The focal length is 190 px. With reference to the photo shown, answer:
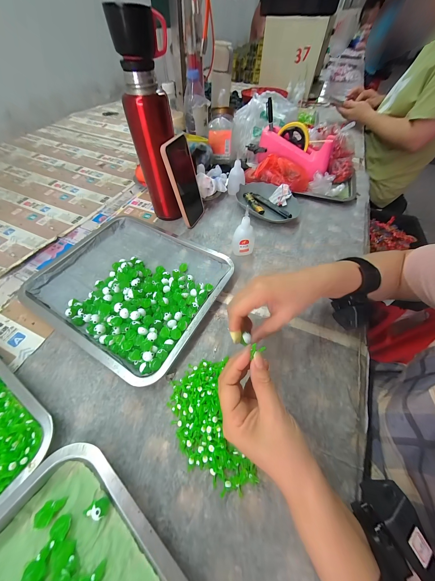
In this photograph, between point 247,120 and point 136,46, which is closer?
point 136,46

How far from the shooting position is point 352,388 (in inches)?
10.45

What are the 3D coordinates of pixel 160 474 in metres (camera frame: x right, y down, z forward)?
(-0.064, 0.207, 0.217)

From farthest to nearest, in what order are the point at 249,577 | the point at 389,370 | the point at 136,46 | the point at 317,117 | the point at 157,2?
the point at 317,117, the point at 157,2, the point at 389,370, the point at 136,46, the point at 249,577

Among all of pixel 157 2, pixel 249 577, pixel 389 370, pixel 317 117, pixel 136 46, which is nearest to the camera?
pixel 249 577

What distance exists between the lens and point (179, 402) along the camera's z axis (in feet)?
0.82

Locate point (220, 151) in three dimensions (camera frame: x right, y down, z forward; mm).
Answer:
(7, -401, 558)

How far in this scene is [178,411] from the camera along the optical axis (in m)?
0.25

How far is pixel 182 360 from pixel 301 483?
18.4 centimetres

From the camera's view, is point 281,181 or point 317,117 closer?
point 281,181

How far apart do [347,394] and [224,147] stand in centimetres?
64.0

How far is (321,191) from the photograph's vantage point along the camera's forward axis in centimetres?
49.0

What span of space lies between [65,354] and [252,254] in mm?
366

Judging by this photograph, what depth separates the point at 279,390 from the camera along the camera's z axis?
0.26 m

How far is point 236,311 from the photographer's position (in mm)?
212

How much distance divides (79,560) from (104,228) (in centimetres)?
47.5

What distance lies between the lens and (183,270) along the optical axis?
37.4 cm

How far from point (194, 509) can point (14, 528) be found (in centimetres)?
17.8

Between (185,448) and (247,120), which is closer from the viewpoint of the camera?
(185,448)

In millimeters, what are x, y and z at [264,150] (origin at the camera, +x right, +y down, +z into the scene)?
(125, -374, 515)

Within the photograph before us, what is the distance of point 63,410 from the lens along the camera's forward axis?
25.0 cm

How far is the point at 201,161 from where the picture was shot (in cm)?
47.9

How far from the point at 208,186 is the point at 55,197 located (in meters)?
0.41
